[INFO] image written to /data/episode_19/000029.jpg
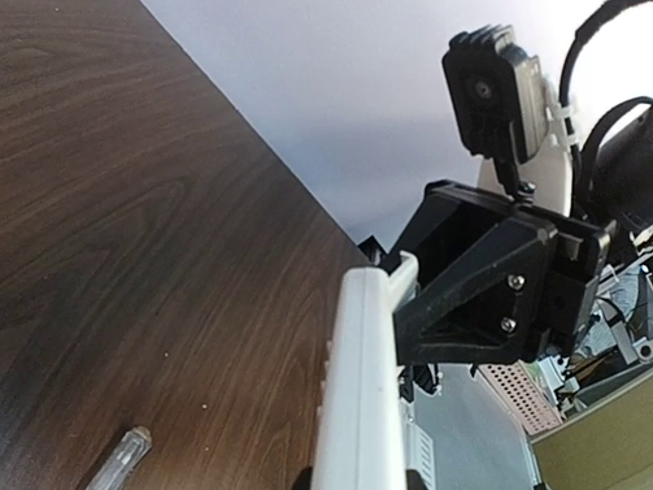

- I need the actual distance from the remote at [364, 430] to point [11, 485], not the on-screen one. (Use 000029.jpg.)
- 7.1 inches.
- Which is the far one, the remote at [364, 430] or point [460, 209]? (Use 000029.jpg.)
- Point [460, 209].
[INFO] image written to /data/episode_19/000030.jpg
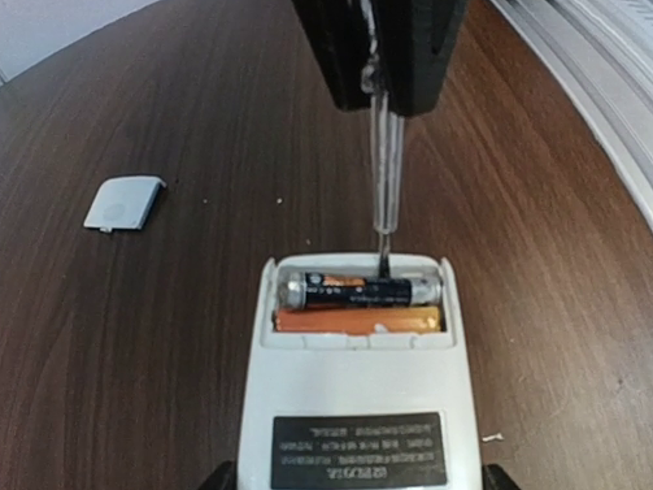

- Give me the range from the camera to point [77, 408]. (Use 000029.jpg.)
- 7.7 inches.
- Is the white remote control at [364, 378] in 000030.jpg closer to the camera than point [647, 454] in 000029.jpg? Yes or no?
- Yes.
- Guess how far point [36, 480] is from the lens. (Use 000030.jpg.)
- 5.8 inches.
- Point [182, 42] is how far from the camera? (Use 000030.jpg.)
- 14.4 inches.
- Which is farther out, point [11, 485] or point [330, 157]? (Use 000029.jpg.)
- Point [330, 157].
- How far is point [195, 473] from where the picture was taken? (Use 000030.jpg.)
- 5.3 inches.
